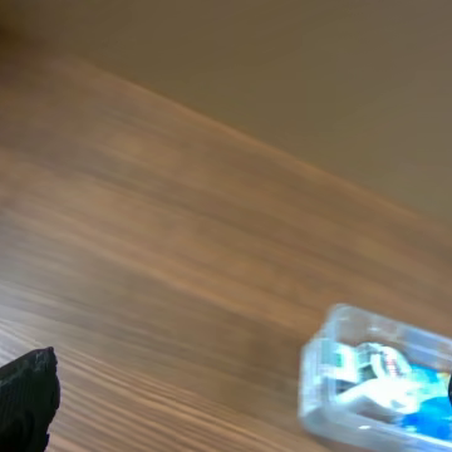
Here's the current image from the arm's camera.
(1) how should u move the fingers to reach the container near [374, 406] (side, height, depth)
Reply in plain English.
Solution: 13.4 cm to the right, 31.2 cm down and 25.2 cm forward from the fingertips.
